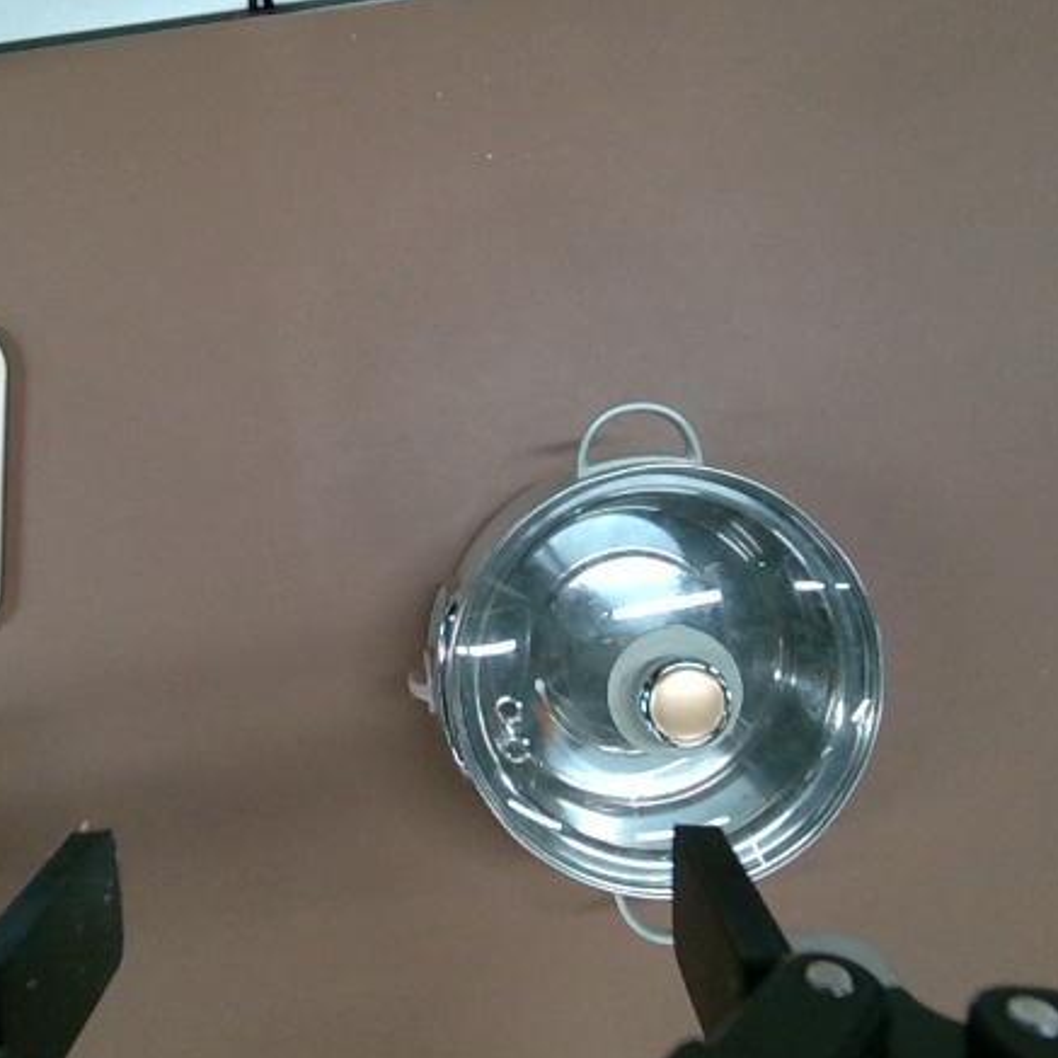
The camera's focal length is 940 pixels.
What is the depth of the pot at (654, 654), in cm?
52.5
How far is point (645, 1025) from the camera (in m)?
0.651
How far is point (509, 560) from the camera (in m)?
0.529
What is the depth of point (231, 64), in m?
0.653
